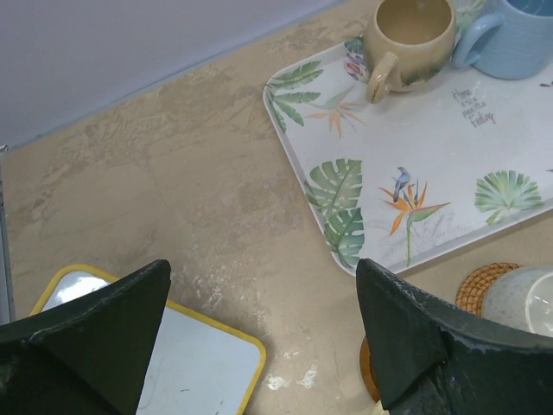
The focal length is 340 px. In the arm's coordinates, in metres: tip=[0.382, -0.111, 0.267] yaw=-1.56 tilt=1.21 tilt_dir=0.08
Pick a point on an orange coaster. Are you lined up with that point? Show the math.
Orange coaster: at (471, 293)
Going straight down, the gripper lands at: (309, 311)
Error right in the image: about 0.171 m
Error up in the image: about 0.015 m
Image right, in the arm's axes = (cos(yaw), sin(yaw)) = (cos(-1.56), sin(-1.56)) = (0.011, -1.000)
Image up, in the arm's axes = (-sin(yaw), cos(yaw)) = (1.000, 0.011)
Move = error right * image right + error up * image up = 0.171 * (0.011, -1.000) + 0.015 * (1.000, 0.011) = (0.017, -0.171) m
Goal = tip + move = (0.382, -0.111) + (0.017, -0.171) = (0.399, -0.282) m
Distance to move = sqrt(0.017^2 + (-0.171)^2) = 0.172 m
Lined up (within 0.02 m)? 0.172 >= 0.02, so no
